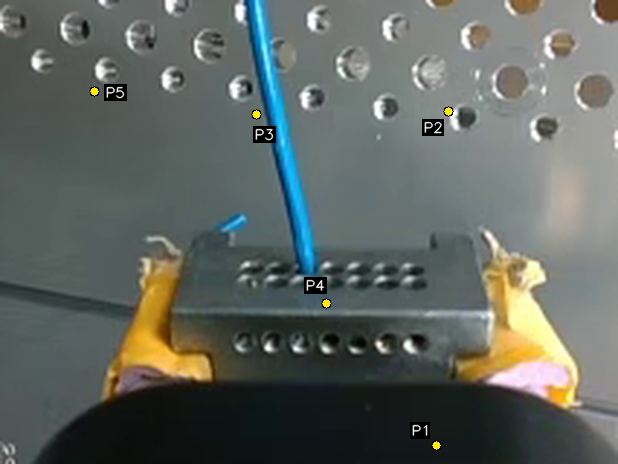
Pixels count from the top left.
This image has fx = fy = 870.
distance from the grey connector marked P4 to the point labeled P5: 15.3 centimeters
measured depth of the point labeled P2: 22.2 centimeters
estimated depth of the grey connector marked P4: 11.9 centimeters
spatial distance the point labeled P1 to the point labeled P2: 15.2 centimeters
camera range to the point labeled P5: 25.0 centimeters
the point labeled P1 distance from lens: 8.1 centimeters
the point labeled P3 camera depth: 23.7 centimeters
